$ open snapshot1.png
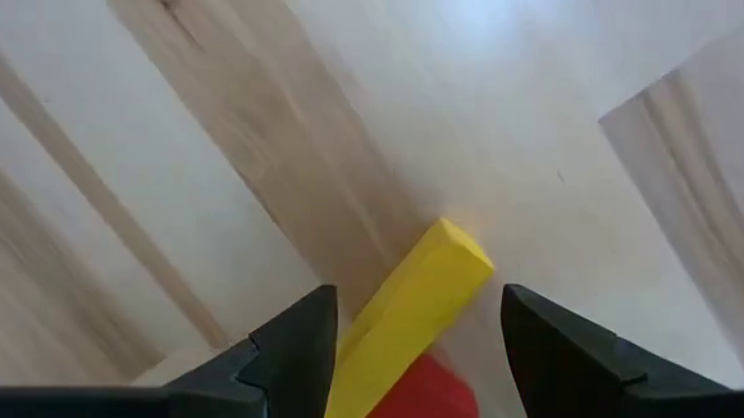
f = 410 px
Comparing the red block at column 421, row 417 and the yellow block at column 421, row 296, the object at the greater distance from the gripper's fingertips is the red block.
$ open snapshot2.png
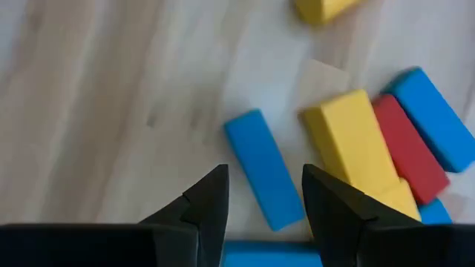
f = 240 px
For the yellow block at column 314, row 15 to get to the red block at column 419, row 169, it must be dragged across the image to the right.
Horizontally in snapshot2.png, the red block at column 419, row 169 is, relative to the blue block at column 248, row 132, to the right.
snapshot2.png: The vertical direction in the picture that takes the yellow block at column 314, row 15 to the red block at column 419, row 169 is down.
